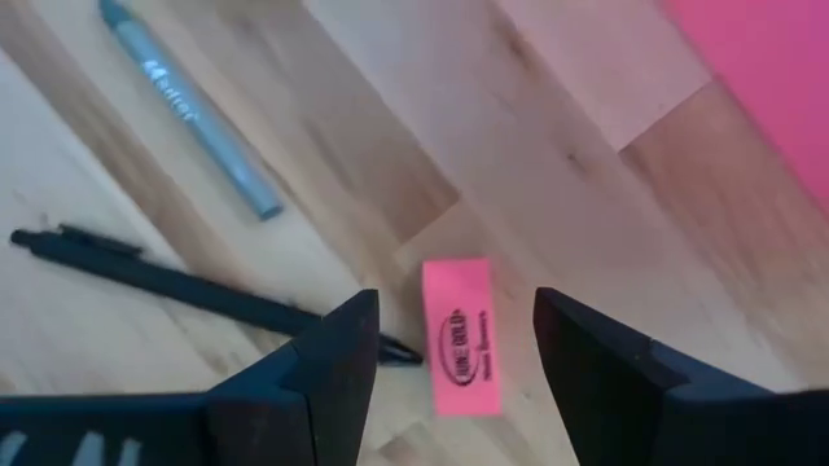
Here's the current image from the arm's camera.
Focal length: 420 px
(1) How far left/right must the TCP travel to sit in line with the grey crayon at (188, 110)?
Solution: 8.4 cm to the left.
(2) Which is the closer one to the gripper tips, the pink eraser at (459, 338) or the black pen at (194, 291)?
Solution: The pink eraser.
(3) how far forward must the claw go to be level with the grey crayon at (188, 110)
Solution: Roughly 4.0 cm.
(4) how far up or down should you move the gripper, in its own frame, to line up on the grey crayon at (188, 110)?
Solution: 4.6 cm up.
